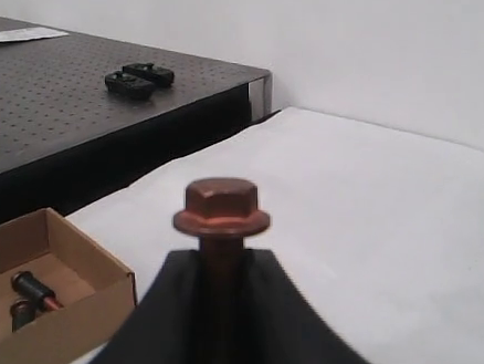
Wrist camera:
Operator: Kindly provide the distance between the copper bolt seen at (x=221, y=213) and the spot at pixel (x=46, y=309). Round it. Tell me briefly.
Robot: It comes to 41 cm.
Operator: please estimate depth for the cardboard box seen at (x=24, y=356)
Round it. Tell me briefly.
Robot: About 39 cm from the camera.
Operator: What's the distance between the spot at pixel (x=226, y=216) and the cardboard box seen at (x=24, y=356)? Round it. Tell me briefly.
Robot: approx 34 cm
Operator: Report the point-to-point distance between the spot at pixel (x=188, y=60) and the spot at pixel (x=180, y=142). Round it. Tell me briefly.
Robot: Roughly 29 cm in a straight line.
Operator: Range to the copper bolt seen at (x=221, y=213)? Round it. Tell me briefly.
Robot: It's 11 cm away.
Operator: Any idea how far the spot at pixel (x=413, y=27) is from the spot at pixel (x=218, y=105)? Round it. Tell me briefly.
Robot: I get 31 cm.
